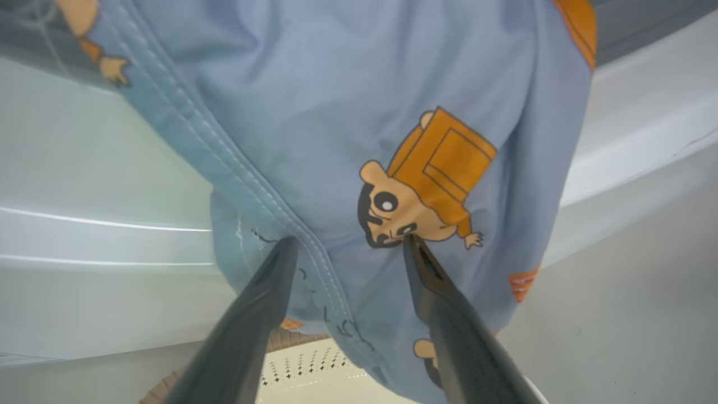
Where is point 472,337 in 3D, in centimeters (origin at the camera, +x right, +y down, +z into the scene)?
(2.6, 3.2, 6.1)

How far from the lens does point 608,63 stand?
0.322ft

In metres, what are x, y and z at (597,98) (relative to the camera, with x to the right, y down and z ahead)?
(0.103, -0.041, 0.114)

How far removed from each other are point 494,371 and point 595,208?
184 millimetres

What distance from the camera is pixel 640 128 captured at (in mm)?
132

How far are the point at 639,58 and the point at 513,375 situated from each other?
0.124 metres

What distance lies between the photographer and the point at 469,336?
0.203 feet

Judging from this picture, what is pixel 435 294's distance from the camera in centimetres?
7.4

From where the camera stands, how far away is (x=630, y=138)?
0.446 feet

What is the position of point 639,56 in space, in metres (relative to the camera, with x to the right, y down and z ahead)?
(0.106, -0.052, 0.097)

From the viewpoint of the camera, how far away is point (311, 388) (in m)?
0.282

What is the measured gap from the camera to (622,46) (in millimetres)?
93

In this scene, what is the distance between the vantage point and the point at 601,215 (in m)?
0.203

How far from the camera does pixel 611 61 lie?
0.097 m
